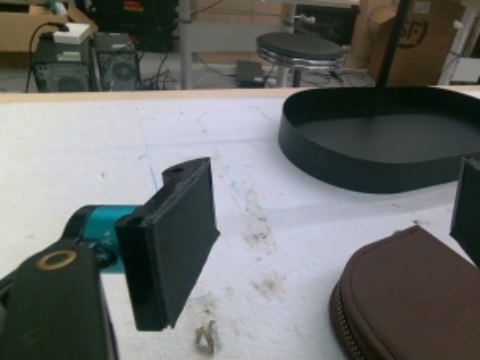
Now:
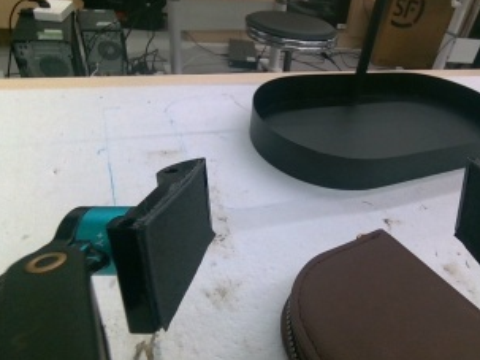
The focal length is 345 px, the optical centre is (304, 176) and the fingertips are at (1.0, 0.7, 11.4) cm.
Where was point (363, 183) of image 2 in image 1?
[391, 187]
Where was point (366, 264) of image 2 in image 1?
[408, 255]
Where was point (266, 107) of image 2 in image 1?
[296, 116]
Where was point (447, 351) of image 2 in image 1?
out of view
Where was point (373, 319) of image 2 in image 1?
[420, 304]
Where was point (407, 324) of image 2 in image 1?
[453, 309]
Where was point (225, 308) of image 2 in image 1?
[274, 299]
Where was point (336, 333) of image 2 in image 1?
[389, 316]
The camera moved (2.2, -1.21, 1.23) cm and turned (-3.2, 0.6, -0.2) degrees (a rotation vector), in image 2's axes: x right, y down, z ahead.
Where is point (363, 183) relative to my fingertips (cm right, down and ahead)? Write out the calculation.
In image 1: (391, 187)
Lens distortion: small
Corrected for the turn = (391, 187) rotated by (3.2, -0.6, 0.2) degrees = (387, 168)
Disparity in x = 387 - 363 = 24 px
Pixels from centre = 387 - 304 = 83 px
Depth = (focal length × move right - pixels from centre × move ahead) / disparity = (345 × 2.2 - 83 × 1.23) / 24 = (759 - 102.09) / 24 = 656.91 / 24 = 27.4 cm
Right of the camera = (x - centre x) × depth / focal length = (363 - 304) × 27.4 / 345 = 4.7 cm
Down from the camera = (y - centre y) × depth / focal length = (183 - 176) × 27.4 / 345 = 0.6 cm
Offset = (right, down, depth) - fingertips = (4.7, 0.6, 27.4) - (1.0, 0.7, 11.4) = (3.7, -0.1, 16.0) cm
Is that point where the fingertips would close? no
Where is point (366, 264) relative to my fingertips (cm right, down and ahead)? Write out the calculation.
In image 1: (408, 255)
Lens distortion: small
Corrected for the turn = (408, 255) rotated by (3.2, -0.6, 0.2) degrees = (403, 235)
Disparity in x = 403 - 366 = 37 px
Pixels from centre = 403 - 304 = 99 px
Depth = (focal length × move right - pixels from centre × move ahead) / disparity = (345 × 2.2 - 99 × 1.23) / 37 = (759 - 121.77) / 37 = 637.23 / 37 = 17.2 cm
Right of the camera = (x - centre x) × depth / focal length = (366 - 304) × 17.2 / 345 = 3.1 cm
Down from the camera = (y - centre y) × depth / focal length = (264 - 176) × 17.2 / 345 = 4.4 cm
Offset = (right, down, depth) - fingertips = (3.1, 4.4, 17.2) - (1.0, 0.7, 11.4) = (2.1, 3.7, 5.8) cm
Is that point where the fingertips would close? no
